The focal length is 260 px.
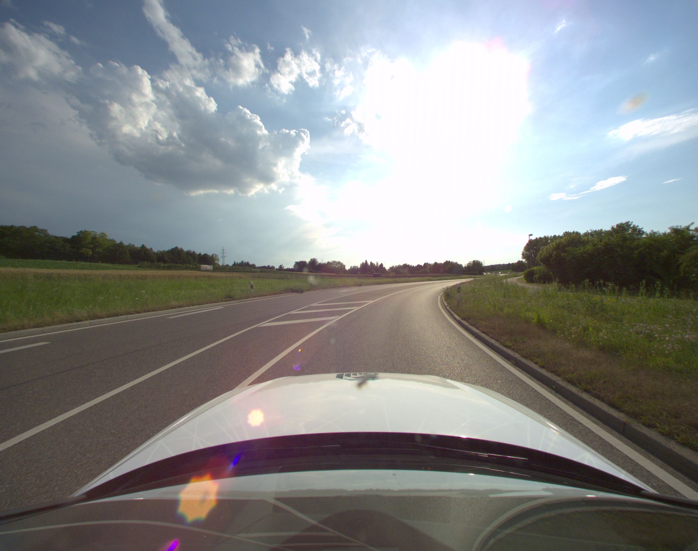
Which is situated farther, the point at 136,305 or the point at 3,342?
the point at 136,305

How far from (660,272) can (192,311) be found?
72.3ft

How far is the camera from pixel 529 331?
5157 mm

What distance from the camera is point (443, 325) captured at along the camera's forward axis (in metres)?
8.19

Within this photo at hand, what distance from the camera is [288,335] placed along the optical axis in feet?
21.7

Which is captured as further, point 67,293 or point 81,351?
point 67,293

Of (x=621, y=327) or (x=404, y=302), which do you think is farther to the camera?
(x=404, y=302)

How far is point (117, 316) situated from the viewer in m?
8.61

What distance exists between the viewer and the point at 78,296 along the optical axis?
1010 centimetres

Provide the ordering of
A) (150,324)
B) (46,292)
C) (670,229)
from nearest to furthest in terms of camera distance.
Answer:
(150,324)
(46,292)
(670,229)

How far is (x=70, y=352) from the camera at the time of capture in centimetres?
508

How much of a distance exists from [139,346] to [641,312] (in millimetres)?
11260

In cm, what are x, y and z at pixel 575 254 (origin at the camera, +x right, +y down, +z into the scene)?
(1512, -130, 1785)

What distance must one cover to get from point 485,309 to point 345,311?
5337 millimetres

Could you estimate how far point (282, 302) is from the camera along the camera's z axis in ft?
48.3

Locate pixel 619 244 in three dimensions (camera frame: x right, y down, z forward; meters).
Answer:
(15.72, -1.69, 15.46)

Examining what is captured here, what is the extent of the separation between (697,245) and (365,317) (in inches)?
516

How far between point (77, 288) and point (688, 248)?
25003 mm

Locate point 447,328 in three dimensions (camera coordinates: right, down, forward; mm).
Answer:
(2728, 1562, 7624)

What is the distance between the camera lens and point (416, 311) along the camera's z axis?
11061 mm

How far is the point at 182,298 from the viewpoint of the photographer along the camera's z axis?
507 inches

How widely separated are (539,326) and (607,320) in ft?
3.95

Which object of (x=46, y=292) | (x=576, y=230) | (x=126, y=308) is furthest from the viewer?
(x=576, y=230)
